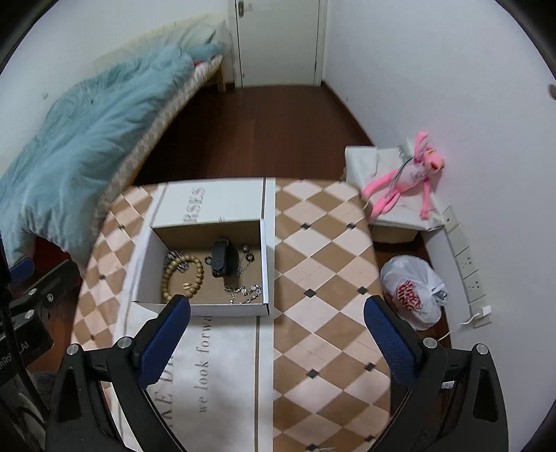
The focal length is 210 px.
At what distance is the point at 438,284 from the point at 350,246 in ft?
1.62

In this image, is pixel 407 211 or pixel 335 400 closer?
pixel 335 400

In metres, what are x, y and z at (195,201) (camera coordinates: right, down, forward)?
(-0.163, -0.071, 0.407)

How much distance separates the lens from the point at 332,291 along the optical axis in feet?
1.01

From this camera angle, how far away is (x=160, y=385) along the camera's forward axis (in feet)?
0.74

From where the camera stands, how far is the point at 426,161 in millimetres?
585

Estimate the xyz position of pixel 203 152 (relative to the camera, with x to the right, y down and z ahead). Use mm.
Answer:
(-458, -530, 1220)

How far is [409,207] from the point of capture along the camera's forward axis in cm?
71.8

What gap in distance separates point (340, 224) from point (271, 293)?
174 mm

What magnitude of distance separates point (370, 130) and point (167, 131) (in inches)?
58.66

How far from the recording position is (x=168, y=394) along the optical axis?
0.22m

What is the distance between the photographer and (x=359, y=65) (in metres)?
1.02

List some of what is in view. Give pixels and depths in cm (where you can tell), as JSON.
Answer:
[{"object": "plush toy", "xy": [407, 181], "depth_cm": 69.1}, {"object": "black watch", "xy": [221, 259], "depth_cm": 27.8}, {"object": "shallow white cardboard box", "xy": [266, 264]}, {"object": "white cloth", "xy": [229, 348], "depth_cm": 26.5}, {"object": "checkered table", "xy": [323, 243], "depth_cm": 35.4}, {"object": "golden-tan bead bracelet", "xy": [200, 271]}]

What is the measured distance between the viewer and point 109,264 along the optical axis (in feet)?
1.08

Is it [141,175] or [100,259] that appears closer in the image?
[100,259]

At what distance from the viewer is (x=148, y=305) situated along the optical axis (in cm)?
23.8

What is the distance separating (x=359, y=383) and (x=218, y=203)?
39.3 cm

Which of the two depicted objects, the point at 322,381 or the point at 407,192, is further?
the point at 407,192
